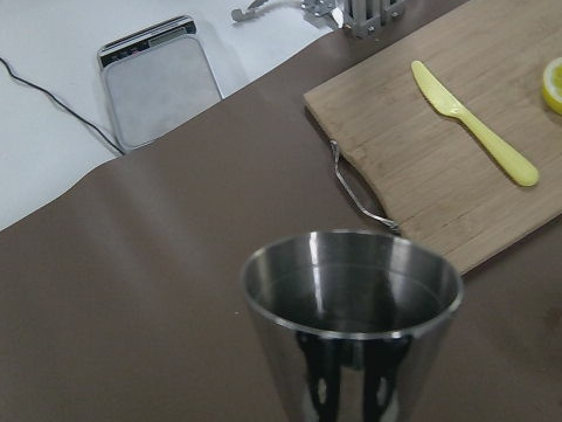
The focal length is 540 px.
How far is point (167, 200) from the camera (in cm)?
55.7
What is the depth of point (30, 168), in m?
0.72
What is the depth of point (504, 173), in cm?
50.8
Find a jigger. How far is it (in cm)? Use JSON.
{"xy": [353, 309], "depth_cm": 19.2}
